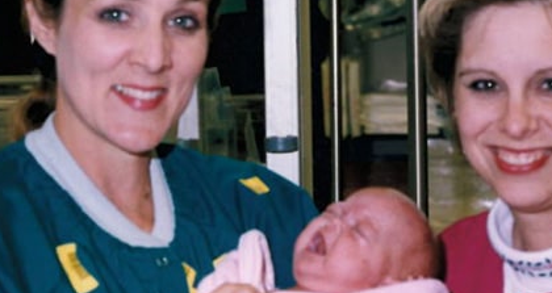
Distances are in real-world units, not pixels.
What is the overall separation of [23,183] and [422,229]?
49 centimetres

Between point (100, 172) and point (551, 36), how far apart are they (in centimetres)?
57

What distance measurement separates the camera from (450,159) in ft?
12.8

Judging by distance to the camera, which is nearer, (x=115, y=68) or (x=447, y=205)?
(x=115, y=68)

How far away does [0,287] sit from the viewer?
3.95 feet

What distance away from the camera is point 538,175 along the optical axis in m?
1.39

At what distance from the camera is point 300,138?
67.0 inches

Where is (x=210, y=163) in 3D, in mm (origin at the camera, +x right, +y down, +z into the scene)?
(-86, 23, 1509)

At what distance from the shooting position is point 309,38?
2.04 meters

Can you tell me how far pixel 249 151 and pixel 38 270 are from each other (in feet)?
3.59

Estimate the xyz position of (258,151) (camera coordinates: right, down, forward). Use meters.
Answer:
(-0.04, 0.01, 2.35)

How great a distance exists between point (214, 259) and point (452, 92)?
0.41 m

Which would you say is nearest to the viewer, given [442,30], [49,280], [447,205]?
[49,280]

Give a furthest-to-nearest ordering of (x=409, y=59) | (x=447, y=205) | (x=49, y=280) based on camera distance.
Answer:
1. (x=447, y=205)
2. (x=409, y=59)
3. (x=49, y=280)

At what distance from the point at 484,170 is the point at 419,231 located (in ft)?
0.37

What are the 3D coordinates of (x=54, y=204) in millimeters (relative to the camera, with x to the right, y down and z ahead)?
(-249, 65, 1290)

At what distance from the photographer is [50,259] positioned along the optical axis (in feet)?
4.07

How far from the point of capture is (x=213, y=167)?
1.50 metres

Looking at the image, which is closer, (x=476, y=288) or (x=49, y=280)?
(x=49, y=280)

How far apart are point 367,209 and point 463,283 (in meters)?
0.25

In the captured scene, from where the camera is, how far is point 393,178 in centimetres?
444

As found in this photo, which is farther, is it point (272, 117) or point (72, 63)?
point (272, 117)

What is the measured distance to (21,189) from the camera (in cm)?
128
